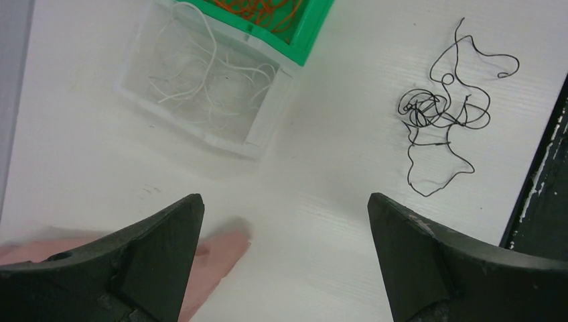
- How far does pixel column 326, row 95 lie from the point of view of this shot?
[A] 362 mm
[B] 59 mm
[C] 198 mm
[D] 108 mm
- [A] 362 mm
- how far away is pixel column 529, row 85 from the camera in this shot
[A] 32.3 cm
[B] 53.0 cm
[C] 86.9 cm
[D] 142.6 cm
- [A] 32.3 cm
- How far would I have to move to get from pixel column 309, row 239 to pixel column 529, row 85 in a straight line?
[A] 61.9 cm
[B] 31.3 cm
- [B] 31.3 cm
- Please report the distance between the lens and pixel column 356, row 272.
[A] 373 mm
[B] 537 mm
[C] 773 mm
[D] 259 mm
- [A] 373 mm
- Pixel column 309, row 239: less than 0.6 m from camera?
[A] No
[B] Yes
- [B] Yes
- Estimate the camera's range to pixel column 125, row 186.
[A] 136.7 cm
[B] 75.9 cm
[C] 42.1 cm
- [C] 42.1 cm
